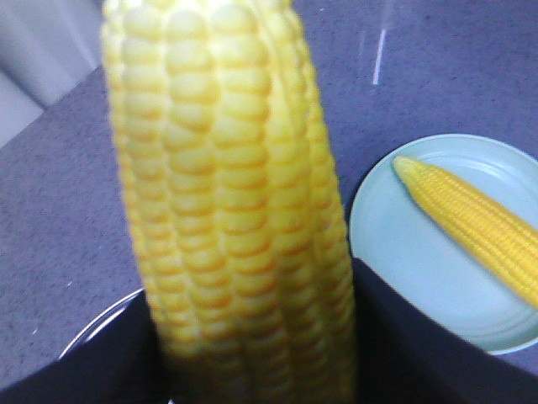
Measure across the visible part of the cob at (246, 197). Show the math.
Physical size ≈ 4.5 cm
Endpoints: (128, 216), (337, 183)
Size in pixels = sqrt((337 - 128)^2 + (216 - 183)^2) = 212 px
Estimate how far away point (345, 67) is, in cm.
48.1
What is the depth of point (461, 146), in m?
0.401
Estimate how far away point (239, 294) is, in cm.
8.1
